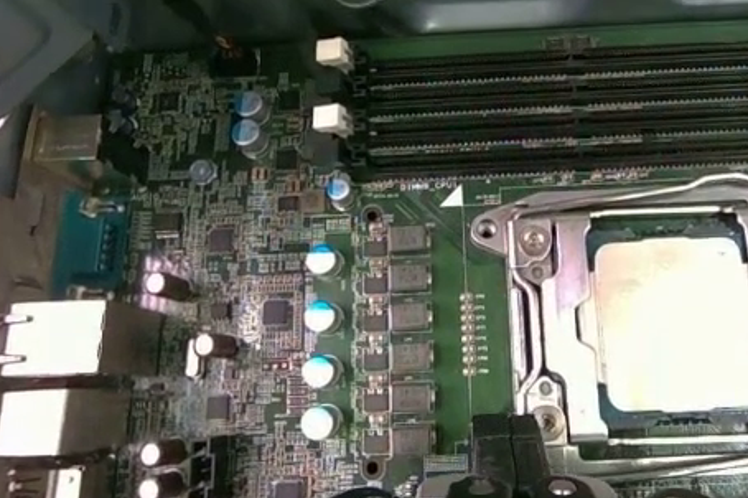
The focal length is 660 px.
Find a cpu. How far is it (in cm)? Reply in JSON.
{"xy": [677, 324], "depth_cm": 16.6}
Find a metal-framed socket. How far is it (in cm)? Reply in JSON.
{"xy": [541, 279], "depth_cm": 17.4}
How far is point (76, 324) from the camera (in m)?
0.15
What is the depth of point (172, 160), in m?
0.19
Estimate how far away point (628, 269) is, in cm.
17.1
